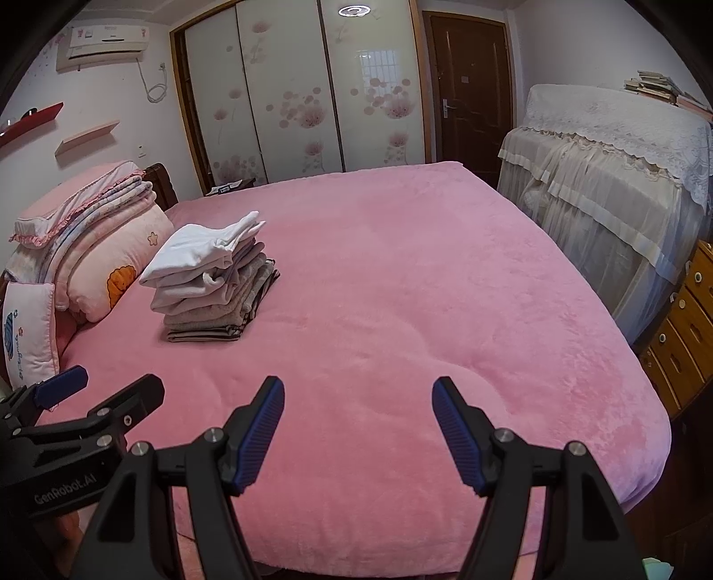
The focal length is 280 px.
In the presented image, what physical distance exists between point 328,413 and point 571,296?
21.75 inches

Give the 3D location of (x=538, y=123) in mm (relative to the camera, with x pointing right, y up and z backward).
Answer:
(1175, 1201, -1161)

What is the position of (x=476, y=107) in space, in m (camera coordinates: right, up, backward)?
(1.219, 2.068, -2.043)

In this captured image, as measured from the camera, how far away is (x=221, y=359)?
0.474 meters

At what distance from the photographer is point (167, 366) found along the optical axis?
1.552 ft

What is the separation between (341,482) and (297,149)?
2343 millimetres

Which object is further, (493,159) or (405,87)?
(493,159)

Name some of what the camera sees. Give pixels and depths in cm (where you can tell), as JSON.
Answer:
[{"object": "floral wardrobe", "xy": [294, 94], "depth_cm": 164.8}, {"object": "lace-draped cabinet", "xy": [611, 170]}, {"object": "brown door", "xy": [473, 85]}]

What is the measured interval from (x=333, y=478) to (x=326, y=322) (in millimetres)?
289

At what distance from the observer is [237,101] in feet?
5.430

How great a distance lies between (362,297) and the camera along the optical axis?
1.830 ft

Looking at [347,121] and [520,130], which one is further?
[347,121]

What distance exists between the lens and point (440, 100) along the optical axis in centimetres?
204.7

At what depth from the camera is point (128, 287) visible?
786mm

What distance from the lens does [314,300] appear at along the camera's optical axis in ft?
1.886

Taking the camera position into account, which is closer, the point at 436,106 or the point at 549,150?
the point at 549,150

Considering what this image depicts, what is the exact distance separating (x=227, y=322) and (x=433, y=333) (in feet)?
1.334

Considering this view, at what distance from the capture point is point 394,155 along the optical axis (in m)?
1.983
